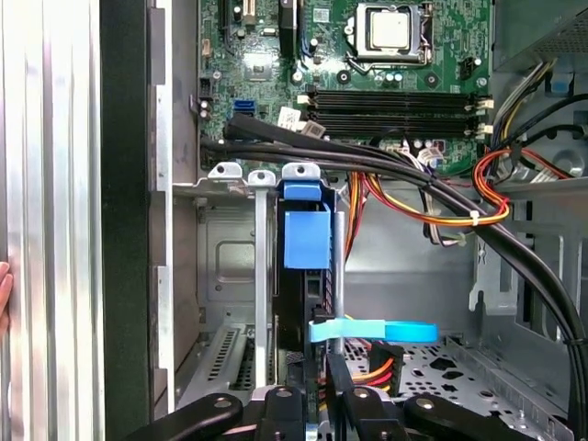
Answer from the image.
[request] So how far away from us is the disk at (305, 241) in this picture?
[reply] ~16.5 centimetres
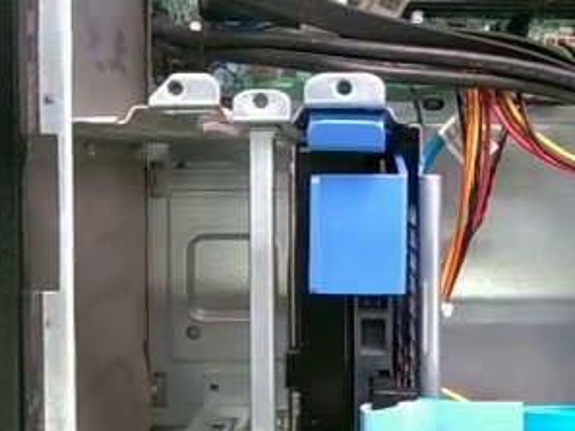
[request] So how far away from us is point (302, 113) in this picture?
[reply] ~16.8 centimetres
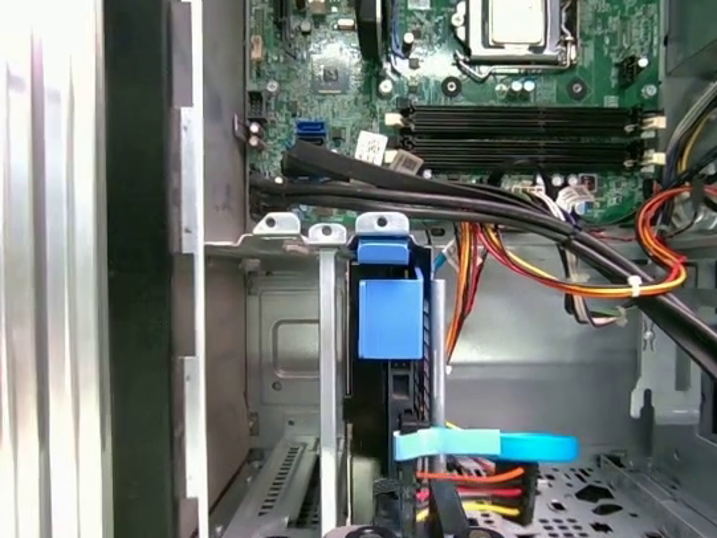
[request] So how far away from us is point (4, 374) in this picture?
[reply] ~33.1 centimetres
